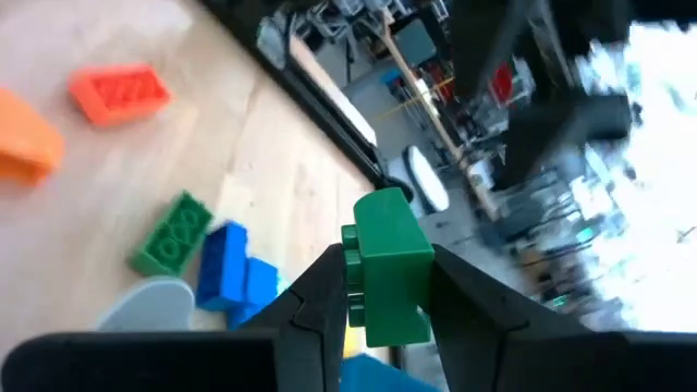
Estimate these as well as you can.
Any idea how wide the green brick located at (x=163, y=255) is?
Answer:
Probably around 32 mm.
